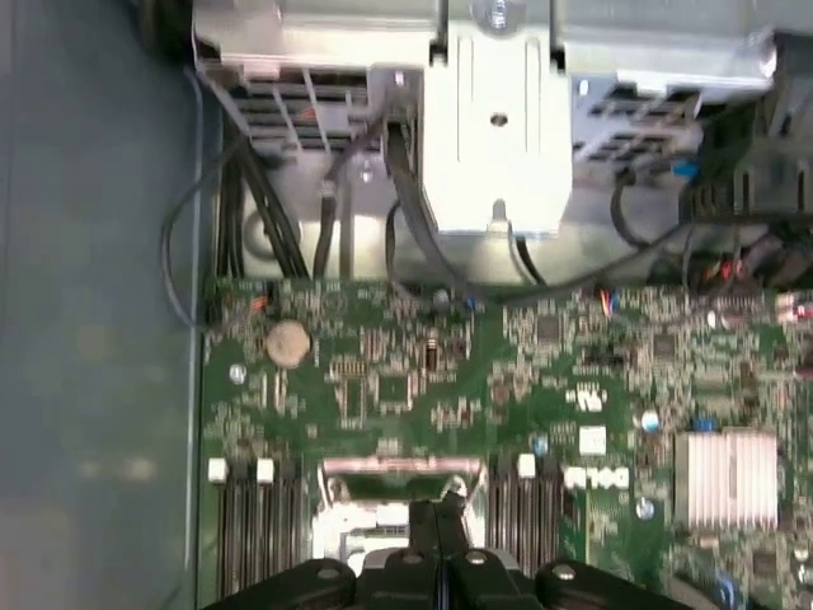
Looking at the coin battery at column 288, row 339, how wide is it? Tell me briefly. It's about 2.0 cm across.
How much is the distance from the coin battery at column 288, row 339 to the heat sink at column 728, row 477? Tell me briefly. approx 21.6 cm
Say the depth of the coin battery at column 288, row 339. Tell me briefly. That's 23.1 cm.
